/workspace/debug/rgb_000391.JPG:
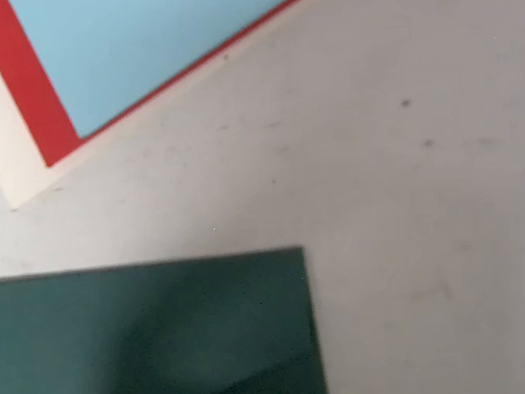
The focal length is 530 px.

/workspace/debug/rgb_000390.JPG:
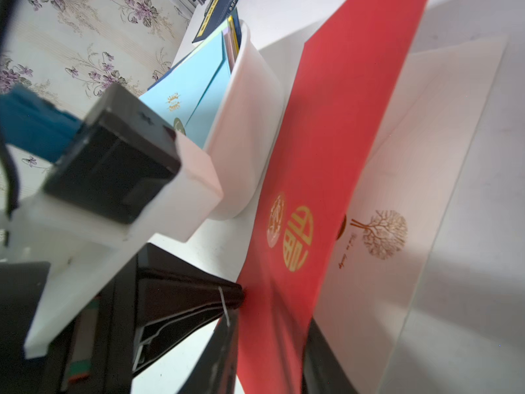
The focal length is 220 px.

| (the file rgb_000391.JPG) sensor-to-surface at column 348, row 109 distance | 0.081 meters |
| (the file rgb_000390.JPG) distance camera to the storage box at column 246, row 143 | 0.173 meters |
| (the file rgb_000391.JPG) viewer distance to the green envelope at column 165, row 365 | 0.096 meters |
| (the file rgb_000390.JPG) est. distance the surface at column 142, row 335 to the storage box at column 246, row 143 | 0.129 meters |
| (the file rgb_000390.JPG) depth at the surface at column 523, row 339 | 0.077 meters |
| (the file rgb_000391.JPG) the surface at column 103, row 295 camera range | 0.095 meters |
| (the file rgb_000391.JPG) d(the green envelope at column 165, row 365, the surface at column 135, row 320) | 0.010 meters |
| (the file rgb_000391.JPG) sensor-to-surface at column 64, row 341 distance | 0.098 meters |
